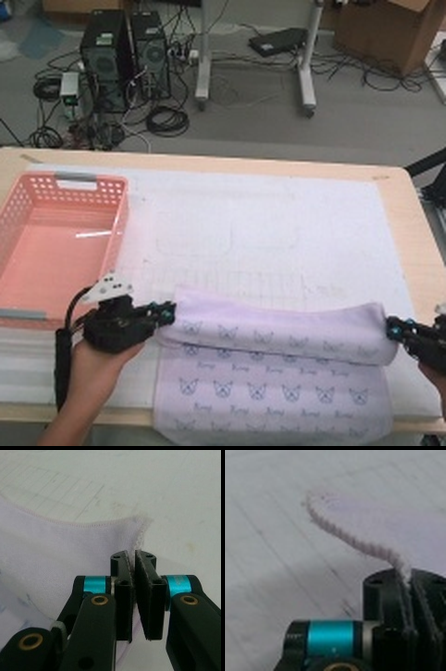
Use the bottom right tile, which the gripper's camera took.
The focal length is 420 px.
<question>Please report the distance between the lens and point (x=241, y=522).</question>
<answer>20.7 centimeters</answer>
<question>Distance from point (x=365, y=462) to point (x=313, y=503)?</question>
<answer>10.9 centimeters</answer>
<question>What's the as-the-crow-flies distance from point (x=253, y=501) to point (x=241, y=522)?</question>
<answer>1.8 centimeters</answer>
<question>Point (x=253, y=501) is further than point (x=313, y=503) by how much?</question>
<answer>4.2 centimeters</answer>
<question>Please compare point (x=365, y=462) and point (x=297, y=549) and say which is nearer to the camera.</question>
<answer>Point (x=297, y=549)</answer>
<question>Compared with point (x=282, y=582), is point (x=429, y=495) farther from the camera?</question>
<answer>Yes</answer>
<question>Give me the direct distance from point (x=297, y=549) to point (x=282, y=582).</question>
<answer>2.3 centimeters</answer>
